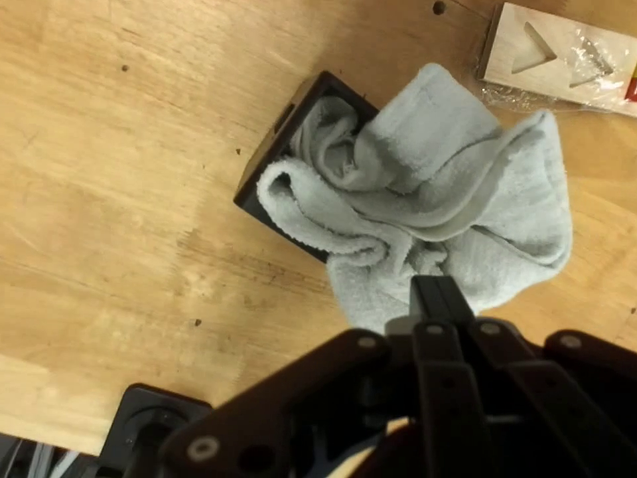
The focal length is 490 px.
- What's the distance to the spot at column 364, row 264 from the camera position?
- About 235 mm.
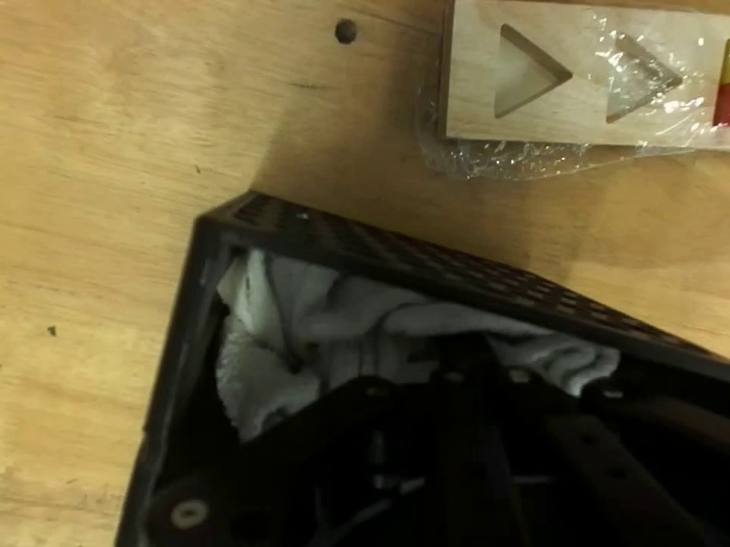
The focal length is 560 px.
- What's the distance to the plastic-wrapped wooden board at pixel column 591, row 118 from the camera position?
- About 233 mm.
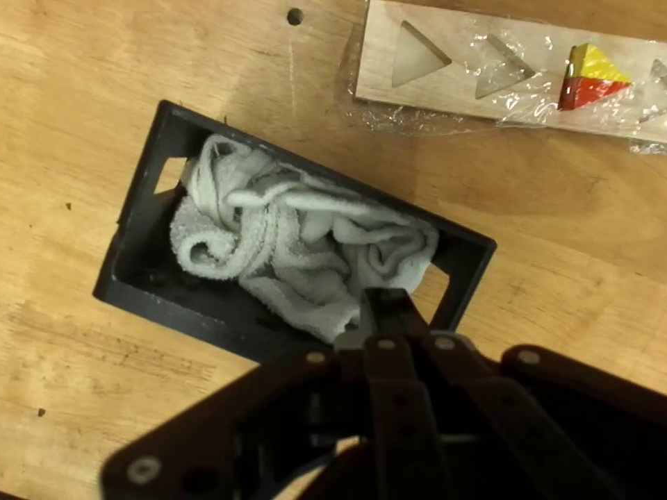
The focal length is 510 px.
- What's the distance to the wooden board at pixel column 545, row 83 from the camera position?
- About 299 mm.
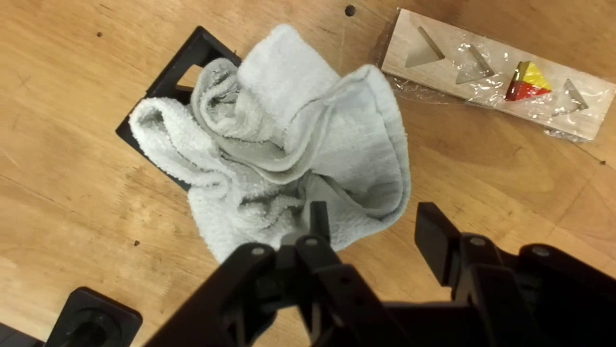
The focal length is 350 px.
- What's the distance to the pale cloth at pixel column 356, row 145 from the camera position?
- About 177 mm.
